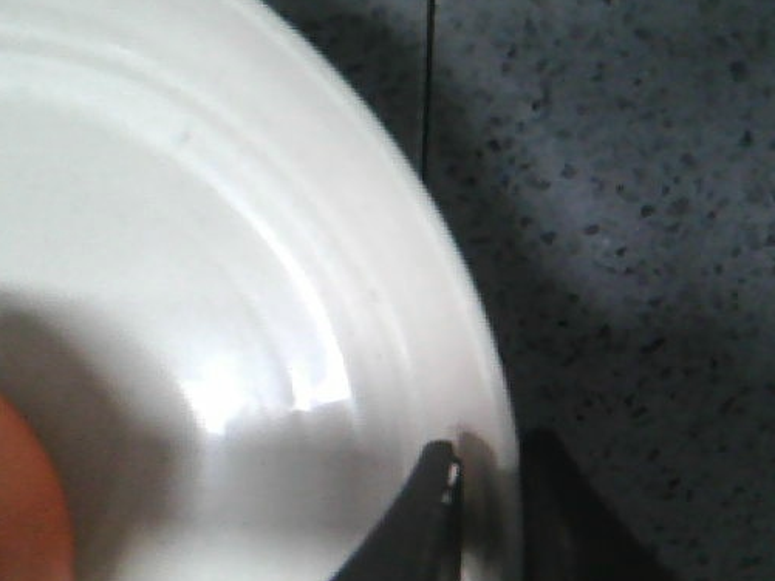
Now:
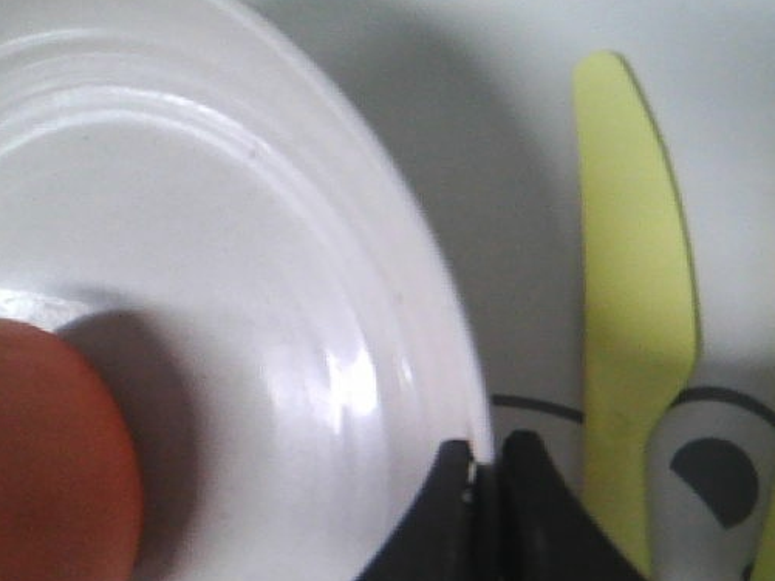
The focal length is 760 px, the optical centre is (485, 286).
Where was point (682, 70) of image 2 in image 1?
out of view
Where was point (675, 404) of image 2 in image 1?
out of view
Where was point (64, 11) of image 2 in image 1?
out of view
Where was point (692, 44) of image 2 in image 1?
out of view
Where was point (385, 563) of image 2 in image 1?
on the gripper
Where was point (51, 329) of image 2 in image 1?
out of view
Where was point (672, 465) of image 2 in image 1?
out of view
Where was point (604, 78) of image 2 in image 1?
out of view
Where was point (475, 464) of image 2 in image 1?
on the gripper
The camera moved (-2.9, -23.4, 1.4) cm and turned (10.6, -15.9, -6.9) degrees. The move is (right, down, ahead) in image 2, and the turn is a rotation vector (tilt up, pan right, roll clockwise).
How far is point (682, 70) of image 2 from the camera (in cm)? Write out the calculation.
Same point in image 1: out of view, so can't triangulate
Depth ~ 16.5 cm
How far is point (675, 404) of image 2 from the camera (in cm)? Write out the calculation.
Same point in image 1: out of view, so can't triangulate
Depth ~ 15.6 cm
